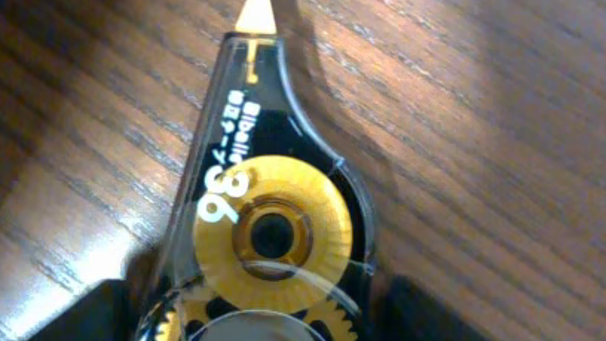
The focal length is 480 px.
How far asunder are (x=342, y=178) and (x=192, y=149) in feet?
0.098

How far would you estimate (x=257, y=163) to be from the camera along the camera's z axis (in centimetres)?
8.3

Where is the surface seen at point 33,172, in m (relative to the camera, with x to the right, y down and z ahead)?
(-0.057, 0.001, 0.097)

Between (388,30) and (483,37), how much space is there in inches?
0.80

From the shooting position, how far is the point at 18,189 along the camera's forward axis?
0.097 m

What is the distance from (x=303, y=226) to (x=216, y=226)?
1.5 cm

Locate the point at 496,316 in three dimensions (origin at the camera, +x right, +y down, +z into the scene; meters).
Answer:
(0.040, 0.030, 0.107)

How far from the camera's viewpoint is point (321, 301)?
80 millimetres

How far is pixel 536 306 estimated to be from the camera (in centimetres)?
10.8

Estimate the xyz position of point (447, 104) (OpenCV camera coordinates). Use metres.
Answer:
(0.030, -0.014, 0.105)

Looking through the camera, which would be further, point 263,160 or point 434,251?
point 434,251

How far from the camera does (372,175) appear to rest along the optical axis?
10.4 centimetres

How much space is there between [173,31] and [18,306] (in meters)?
0.067

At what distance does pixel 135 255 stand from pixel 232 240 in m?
0.031

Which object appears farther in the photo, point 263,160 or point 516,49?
point 516,49

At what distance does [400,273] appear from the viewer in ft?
0.343

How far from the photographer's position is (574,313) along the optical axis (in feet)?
0.356

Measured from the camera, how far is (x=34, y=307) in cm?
9.8

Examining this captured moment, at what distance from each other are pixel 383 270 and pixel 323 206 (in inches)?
1.14

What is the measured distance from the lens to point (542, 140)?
10.7cm

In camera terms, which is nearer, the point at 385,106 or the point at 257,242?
the point at 257,242
